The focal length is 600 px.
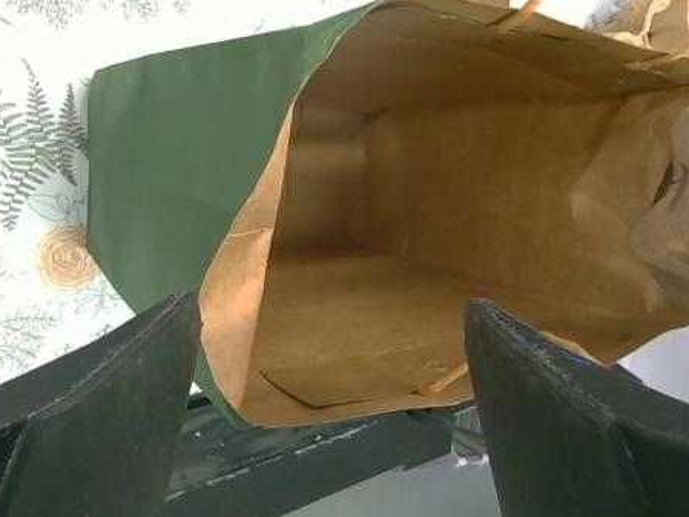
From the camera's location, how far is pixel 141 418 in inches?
4.30

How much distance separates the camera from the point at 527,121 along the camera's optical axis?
0.317 meters

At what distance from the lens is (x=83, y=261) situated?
1.239 feet

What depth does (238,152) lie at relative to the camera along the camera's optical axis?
0.591 feet

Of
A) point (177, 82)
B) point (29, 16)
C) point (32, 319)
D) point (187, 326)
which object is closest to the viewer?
point (187, 326)

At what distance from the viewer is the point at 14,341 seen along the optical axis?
0.363m

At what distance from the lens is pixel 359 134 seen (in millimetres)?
426

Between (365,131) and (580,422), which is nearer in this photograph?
(580,422)

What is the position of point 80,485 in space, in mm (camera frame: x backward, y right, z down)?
(-84, -37, 32)

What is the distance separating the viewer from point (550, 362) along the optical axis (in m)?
0.100

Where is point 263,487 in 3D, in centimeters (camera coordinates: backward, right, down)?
(-49.5, -6.7, 18.6)

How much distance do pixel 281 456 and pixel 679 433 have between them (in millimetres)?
464

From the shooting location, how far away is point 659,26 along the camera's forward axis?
61.3cm

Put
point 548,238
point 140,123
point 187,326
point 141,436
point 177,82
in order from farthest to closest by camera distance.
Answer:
point 548,238
point 140,123
point 177,82
point 187,326
point 141,436

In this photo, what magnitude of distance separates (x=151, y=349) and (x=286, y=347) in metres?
0.146

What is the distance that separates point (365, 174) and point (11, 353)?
25.7 cm

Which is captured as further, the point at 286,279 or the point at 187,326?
the point at 286,279

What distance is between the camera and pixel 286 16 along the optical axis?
42.6cm

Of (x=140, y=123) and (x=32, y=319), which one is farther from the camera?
(x=32, y=319)

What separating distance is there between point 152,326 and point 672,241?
18.8 cm

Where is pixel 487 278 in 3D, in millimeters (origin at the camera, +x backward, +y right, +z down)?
(-343, 81, 11)

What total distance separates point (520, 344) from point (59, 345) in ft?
1.134

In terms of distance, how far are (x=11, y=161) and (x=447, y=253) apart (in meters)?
0.262
